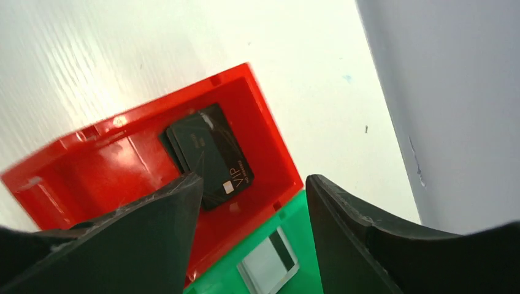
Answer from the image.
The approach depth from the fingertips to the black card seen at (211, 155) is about 0.074 metres.
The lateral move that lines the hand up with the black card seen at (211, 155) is 0.042 metres left.
